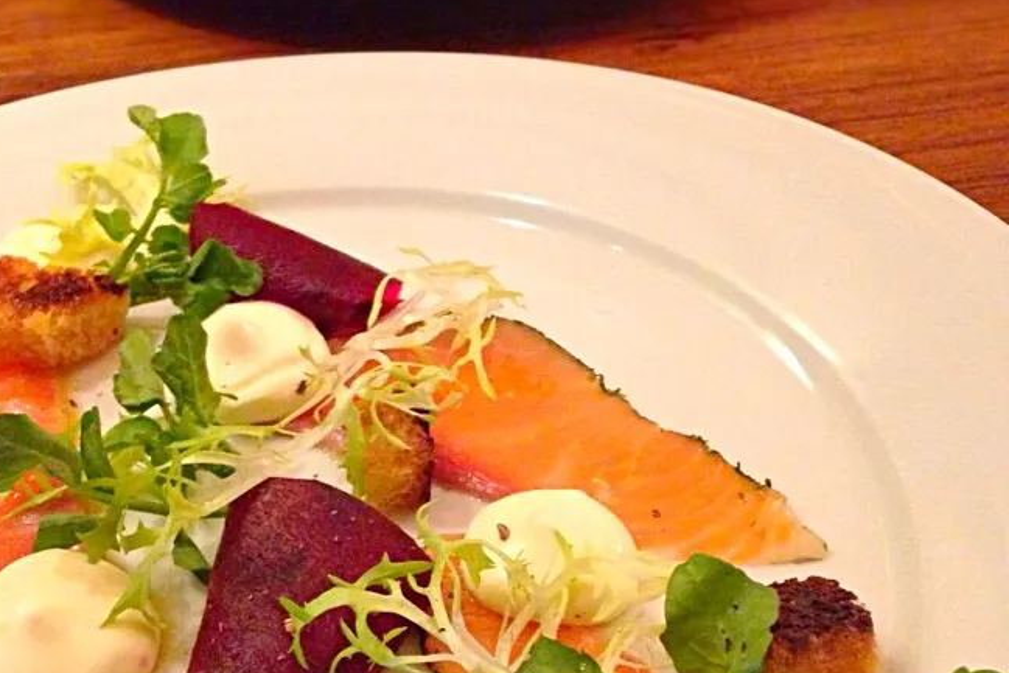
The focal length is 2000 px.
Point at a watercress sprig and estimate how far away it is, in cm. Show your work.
Location: (123, 459)
Opposite edges: (39, 549), (204, 331)
Apparent span = √((204 − 39)² + (549 − 331)²) = 273 px
Real span ≈ 4.7 cm
Depth = focal length × real span ÷ apparent span = 2000 × 4.7 ÷ 273 = 34.4 cm
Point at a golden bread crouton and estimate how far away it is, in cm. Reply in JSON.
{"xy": [39, 316], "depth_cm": 37.6}
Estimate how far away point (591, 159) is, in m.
0.43
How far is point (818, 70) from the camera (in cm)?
47.6
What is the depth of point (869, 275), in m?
0.38
